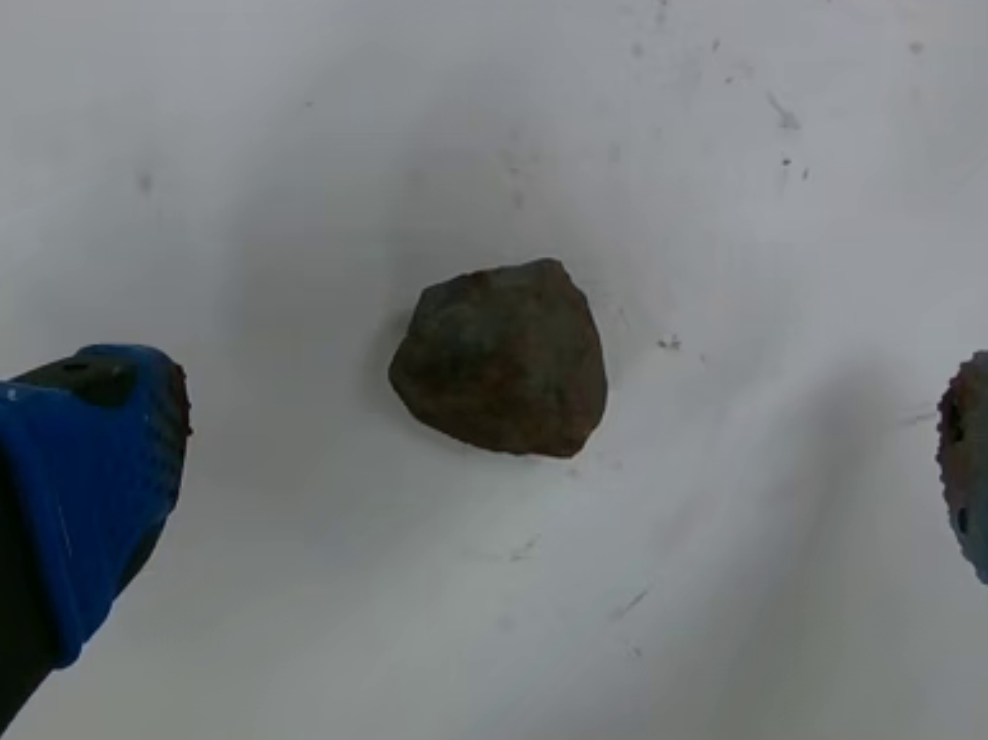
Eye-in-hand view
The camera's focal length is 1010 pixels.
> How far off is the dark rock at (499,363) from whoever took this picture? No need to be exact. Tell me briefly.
Somewhere near 11 cm.
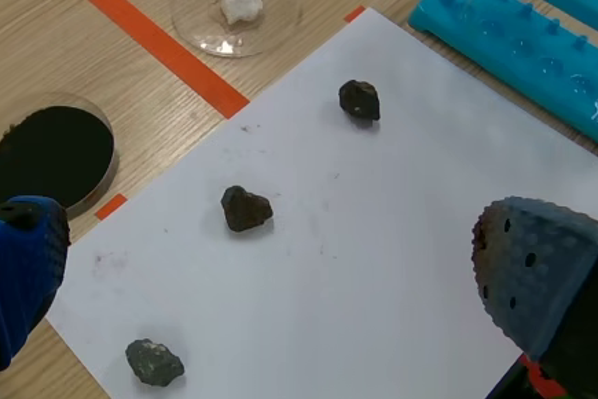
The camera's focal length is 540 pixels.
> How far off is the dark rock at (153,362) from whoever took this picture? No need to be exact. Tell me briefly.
Somewhere near 26 cm.
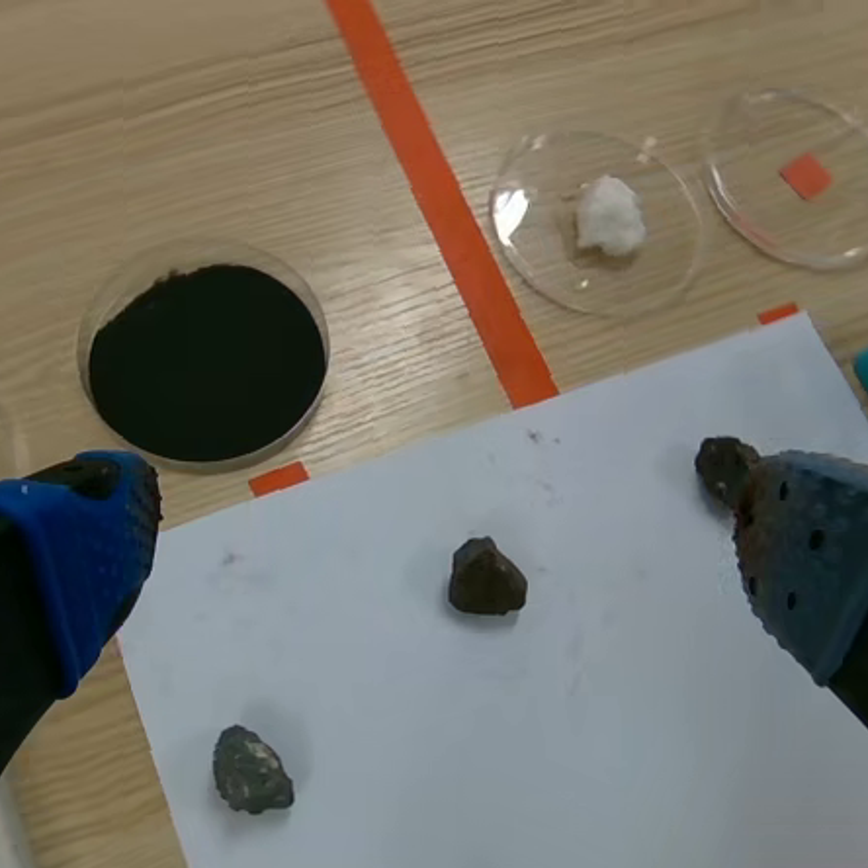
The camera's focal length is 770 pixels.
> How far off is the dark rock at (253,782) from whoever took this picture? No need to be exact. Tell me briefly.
Somewhere near 22 cm.
